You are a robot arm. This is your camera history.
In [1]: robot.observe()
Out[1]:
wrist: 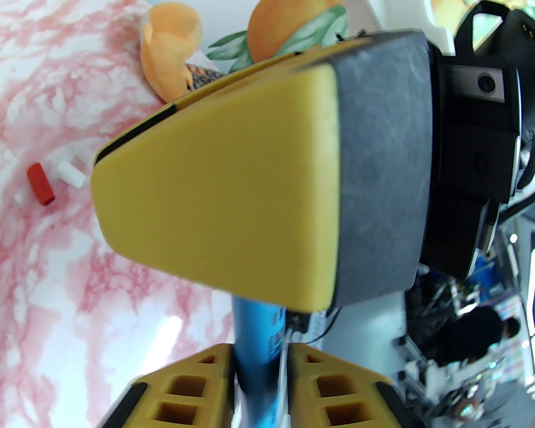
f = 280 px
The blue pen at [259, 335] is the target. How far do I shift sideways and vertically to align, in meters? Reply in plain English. 0.005 m right and 0.019 m up, then it's aligned.
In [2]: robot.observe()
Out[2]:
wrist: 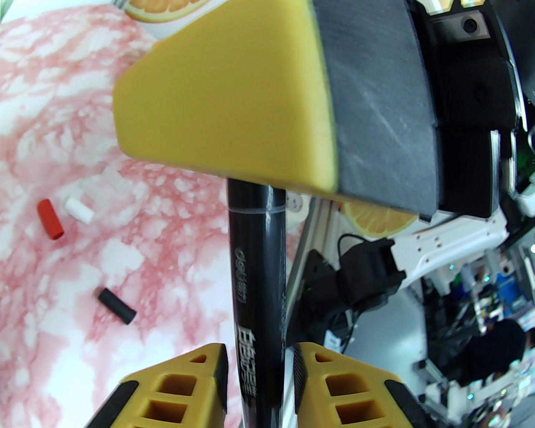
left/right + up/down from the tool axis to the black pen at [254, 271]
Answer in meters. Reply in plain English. Translate 0.004 m right and 0.039 m up.
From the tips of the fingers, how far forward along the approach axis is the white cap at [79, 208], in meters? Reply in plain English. About 0.155 m, forward only.
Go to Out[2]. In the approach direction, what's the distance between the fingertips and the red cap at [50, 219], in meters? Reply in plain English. 0.127 m or so.
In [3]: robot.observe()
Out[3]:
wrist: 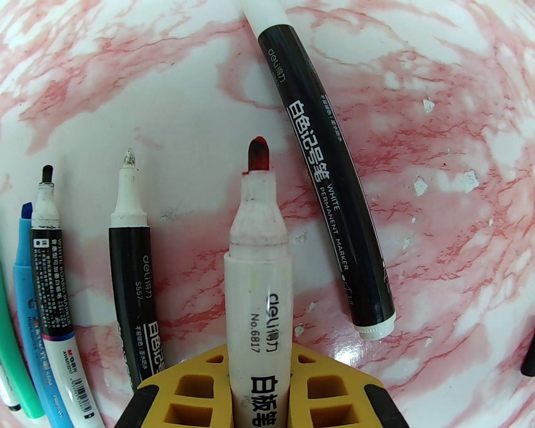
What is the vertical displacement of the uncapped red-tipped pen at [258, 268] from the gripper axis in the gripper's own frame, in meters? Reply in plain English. Should be 0.048 m up.
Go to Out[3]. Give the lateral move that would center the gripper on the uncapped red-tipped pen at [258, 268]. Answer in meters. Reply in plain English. Probably 0.004 m right.
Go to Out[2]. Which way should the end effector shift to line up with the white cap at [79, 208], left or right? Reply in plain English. Should be left.
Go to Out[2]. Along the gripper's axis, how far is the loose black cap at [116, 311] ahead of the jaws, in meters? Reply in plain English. The loose black cap at [116, 311] is 0.097 m ahead.
